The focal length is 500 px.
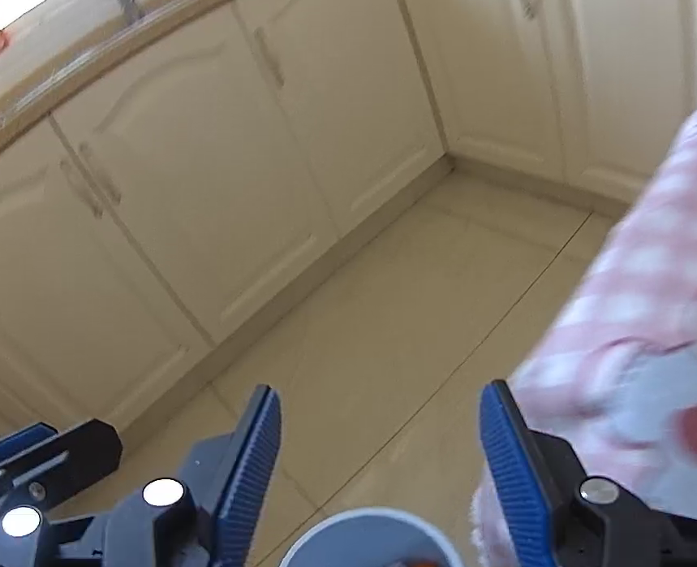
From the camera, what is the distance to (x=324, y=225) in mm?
1248

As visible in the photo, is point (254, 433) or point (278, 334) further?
point (278, 334)

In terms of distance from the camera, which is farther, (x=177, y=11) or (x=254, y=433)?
(x=177, y=11)

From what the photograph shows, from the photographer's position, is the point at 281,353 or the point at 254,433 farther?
the point at 281,353

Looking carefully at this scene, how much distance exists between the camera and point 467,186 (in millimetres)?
1400

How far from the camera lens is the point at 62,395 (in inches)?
37.44

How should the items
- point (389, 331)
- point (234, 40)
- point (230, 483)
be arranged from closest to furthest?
point (230, 483) → point (234, 40) → point (389, 331)

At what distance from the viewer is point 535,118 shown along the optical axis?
1076 millimetres

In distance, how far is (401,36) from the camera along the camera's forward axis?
116.2 cm

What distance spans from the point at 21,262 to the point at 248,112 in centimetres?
55.7

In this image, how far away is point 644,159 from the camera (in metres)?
0.90

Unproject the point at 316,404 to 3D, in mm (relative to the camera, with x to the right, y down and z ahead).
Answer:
(-71, 259, 1049)

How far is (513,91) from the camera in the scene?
107.1 cm

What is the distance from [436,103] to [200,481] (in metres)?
1.37

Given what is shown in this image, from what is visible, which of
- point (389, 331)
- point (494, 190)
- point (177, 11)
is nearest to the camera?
point (177, 11)

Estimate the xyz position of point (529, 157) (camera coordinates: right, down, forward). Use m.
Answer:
(0.455, -0.318, 1.178)

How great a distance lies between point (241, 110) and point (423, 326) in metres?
0.61

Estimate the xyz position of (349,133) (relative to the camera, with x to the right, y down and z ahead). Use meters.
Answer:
(0.000, -0.365, 1.186)

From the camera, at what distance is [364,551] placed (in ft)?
2.09

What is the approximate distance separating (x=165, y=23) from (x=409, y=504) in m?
0.99

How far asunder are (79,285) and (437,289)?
31.27 inches

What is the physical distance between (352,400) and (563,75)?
32.33 inches

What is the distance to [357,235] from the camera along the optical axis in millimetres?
1330
